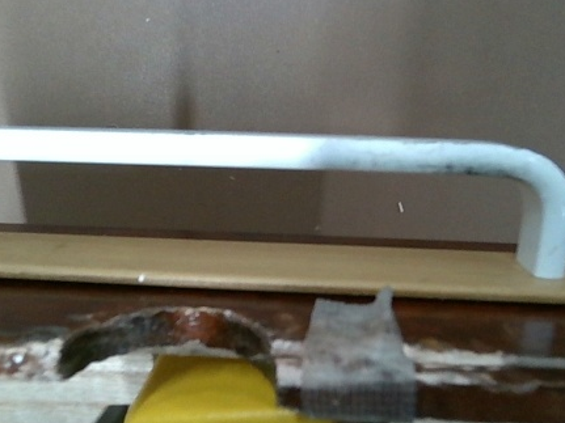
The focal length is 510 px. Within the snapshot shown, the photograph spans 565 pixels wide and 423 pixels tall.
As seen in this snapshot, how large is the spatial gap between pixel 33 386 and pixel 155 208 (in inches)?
5.01

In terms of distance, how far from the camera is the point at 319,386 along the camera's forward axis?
85 mm

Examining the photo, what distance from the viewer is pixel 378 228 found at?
0.908 ft

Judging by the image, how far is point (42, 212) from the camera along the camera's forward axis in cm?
29.2

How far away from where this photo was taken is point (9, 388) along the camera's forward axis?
0.177 m

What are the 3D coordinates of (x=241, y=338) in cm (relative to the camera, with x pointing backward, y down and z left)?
(-10.5, 2.7, 0.9)

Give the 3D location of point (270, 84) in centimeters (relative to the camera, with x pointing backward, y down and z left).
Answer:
(-26.1, -6.4, 0.6)

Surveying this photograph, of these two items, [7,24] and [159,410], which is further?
[7,24]

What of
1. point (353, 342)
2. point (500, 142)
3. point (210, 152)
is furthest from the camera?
point (500, 142)

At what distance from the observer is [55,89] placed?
0.272 m

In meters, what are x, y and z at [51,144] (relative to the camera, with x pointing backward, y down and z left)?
(-0.121, -0.016, 0.055)

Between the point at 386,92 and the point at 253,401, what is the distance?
18.4 cm

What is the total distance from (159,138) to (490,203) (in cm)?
20.6

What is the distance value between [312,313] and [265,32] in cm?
18.5

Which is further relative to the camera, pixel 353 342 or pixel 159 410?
pixel 159 410

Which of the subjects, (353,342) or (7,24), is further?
(7,24)

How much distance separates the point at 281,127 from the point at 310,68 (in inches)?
1.28

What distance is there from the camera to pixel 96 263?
0.123m

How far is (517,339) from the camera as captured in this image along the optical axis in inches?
3.73

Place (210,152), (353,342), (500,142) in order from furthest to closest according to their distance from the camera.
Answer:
(500,142), (210,152), (353,342)

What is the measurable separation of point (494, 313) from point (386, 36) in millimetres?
180

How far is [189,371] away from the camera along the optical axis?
13.0cm

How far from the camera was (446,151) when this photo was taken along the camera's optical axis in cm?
11.3
